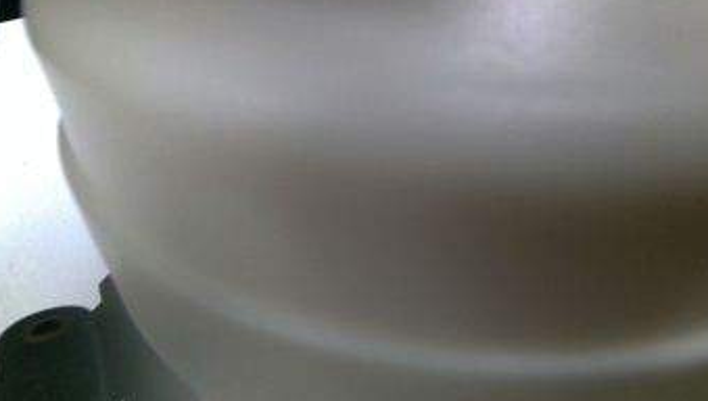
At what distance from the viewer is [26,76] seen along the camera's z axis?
0.906ft

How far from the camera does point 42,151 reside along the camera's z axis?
0.713 ft

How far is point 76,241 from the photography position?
17.7 centimetres

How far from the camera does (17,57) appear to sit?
297mm

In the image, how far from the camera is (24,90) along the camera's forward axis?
261mm

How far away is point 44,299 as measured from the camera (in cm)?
15.8

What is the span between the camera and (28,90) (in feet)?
0.856
